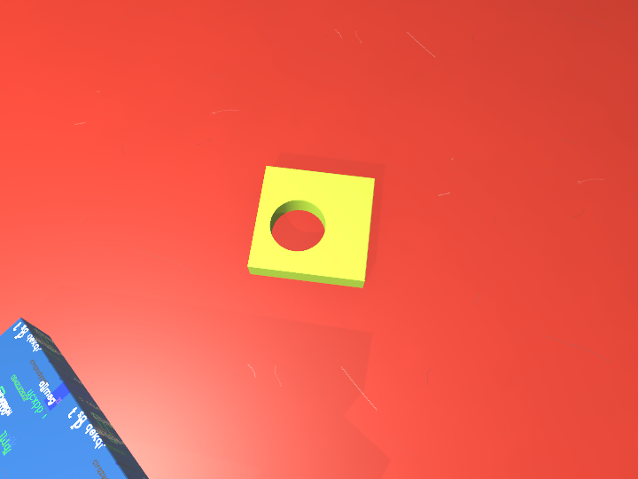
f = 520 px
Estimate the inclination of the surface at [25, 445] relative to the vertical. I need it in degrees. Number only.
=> 66
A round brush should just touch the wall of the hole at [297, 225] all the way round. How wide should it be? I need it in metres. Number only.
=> 0.040
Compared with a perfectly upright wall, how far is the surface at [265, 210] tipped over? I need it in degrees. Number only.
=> 90
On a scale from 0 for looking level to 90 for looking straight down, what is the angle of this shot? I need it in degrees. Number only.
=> 69
